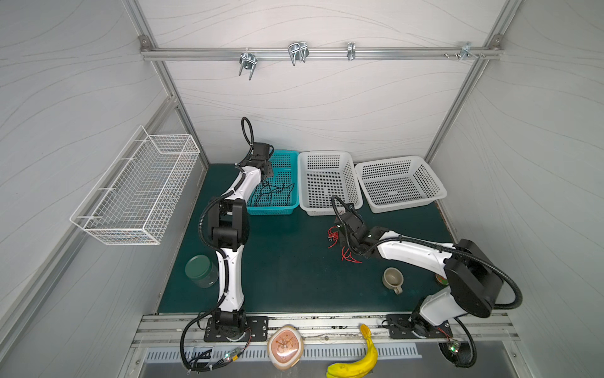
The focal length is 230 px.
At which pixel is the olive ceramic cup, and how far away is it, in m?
(393, 278), 0.855 m
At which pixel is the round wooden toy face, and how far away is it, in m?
(286, 340), 0.708 m
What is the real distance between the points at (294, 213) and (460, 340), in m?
0.724
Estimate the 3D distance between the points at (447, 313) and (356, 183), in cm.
58.7
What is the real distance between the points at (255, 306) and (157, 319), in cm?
33.3
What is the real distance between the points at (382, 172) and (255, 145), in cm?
58.6
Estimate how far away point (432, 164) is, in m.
1.233
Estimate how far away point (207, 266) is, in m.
0.776
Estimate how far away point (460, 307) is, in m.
0.487
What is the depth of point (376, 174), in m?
1.067
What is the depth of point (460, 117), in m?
1.016
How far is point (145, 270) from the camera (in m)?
0.797
